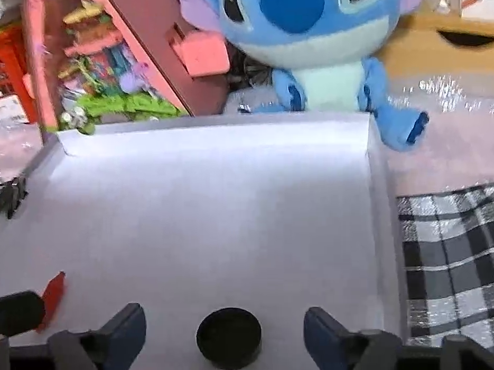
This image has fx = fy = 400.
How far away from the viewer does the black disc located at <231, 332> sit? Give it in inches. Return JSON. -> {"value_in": 7.9}
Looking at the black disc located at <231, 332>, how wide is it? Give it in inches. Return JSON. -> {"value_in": 1.3}
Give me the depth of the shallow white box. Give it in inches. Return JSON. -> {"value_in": 10.6}
